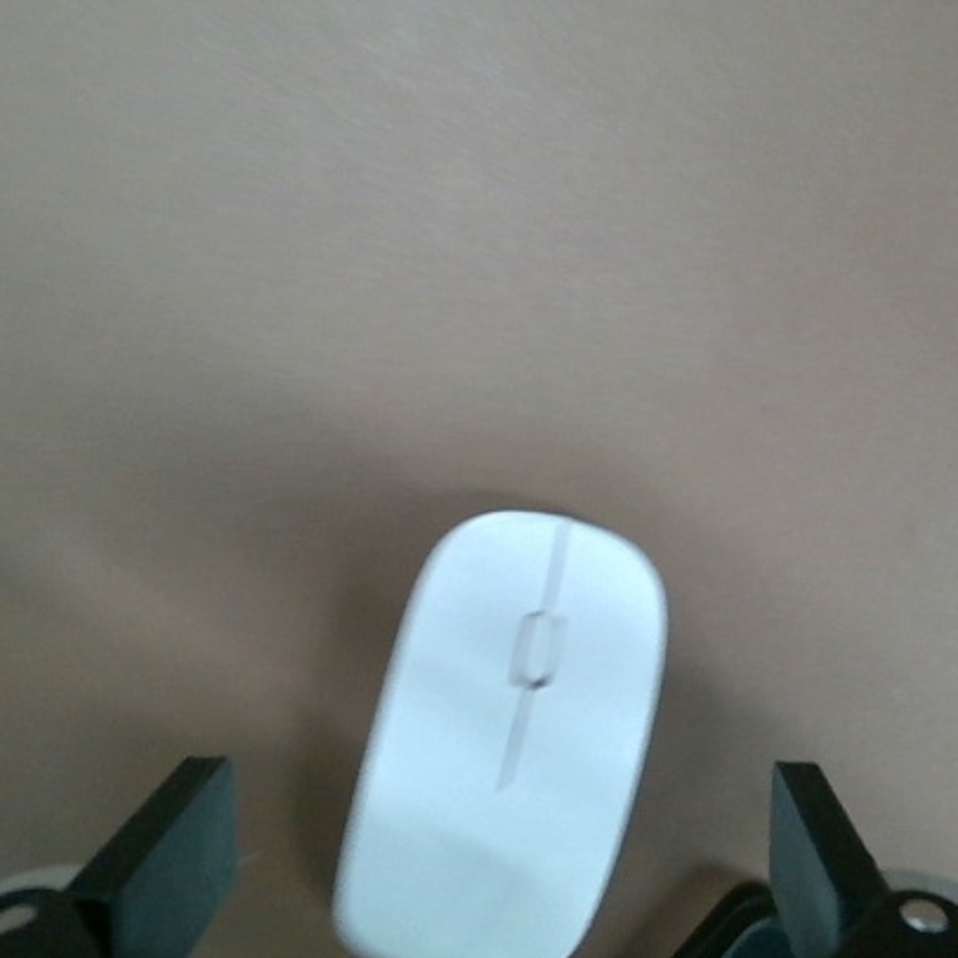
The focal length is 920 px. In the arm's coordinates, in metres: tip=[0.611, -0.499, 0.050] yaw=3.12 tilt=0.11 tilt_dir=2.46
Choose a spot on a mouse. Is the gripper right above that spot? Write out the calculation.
Mouse: at (508, 779)
Going straight down, the gripper lands at: (500, 687)
Gap right in the picture ≈ 0.001 m
Gap up in the picture ≈ -0.022 m
Picture right, in the arm's axes = (cos(yaw), sin(yaw)) = (cos(3.12), sin(3.12)) = (-1.000, 0.022)
Picture up, in the arm's axes = (-sin(yaw), cos(yaw)) = (-0.022, -1.000)
Move = gap right * picture right + gap up * picture up = 0.001 * (-1.000, 0.022) + (-0.022) * (-0.022, -1.000) = (-0.001, 0.022) m
New position = tip + move = (0.611, -0.499) + (-0.001, 0.022) = (0.610, -0.477) m
Length of the move = sqrt((-0.001)^2 + 0.022^2) = 0.022 m
Lined up (within 0.02 m)? 0.022 >= 0.02, so no
